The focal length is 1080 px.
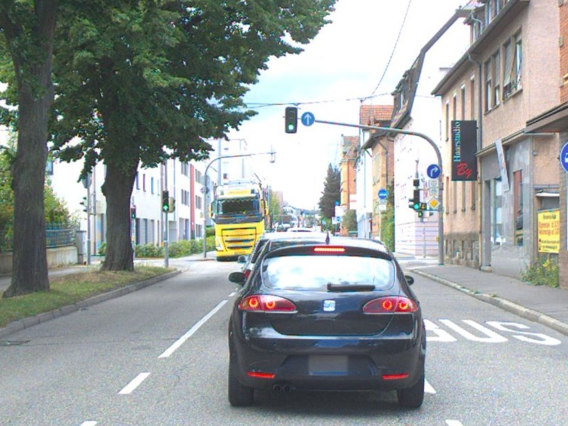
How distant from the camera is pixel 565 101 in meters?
25.5

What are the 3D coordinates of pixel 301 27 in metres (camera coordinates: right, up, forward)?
(0.56, 5.69, 34.85)

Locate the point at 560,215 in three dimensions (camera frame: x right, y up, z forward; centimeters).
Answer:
(686, -4, 2649)

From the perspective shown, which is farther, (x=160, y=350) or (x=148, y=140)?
(x=148, y=140)

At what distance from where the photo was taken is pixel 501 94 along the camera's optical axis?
110 feet

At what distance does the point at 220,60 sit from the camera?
38.8 metres

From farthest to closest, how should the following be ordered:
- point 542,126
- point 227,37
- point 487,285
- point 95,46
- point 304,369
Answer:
point 227,37
point 95,46
point 487,285
point 542,126
point 304,369

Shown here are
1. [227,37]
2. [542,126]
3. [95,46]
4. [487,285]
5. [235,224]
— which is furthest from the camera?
[235,224]

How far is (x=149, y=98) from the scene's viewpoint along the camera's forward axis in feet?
116

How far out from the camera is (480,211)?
3709 cm

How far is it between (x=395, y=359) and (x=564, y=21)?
60.0 ft

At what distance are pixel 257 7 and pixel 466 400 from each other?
22.8m

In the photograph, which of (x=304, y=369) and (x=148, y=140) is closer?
(x=304, y=369)

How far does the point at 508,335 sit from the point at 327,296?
26.9 ft

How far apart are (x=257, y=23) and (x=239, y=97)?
619cm

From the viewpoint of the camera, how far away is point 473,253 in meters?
39.4

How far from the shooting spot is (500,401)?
9.98 metres

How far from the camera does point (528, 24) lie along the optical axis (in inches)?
1158

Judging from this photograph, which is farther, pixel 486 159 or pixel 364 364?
pixel 486 159

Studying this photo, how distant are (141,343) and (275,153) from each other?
46.1 m

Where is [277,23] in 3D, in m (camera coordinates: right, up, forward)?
(-0.18, 5.42, 32.47)

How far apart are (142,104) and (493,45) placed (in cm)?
1144

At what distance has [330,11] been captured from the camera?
37.1m
